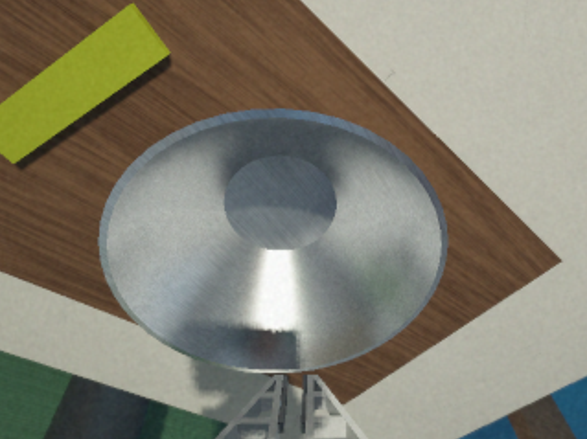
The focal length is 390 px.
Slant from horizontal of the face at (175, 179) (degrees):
54
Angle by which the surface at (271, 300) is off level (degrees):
52
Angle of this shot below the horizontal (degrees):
56
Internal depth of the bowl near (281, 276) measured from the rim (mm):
59
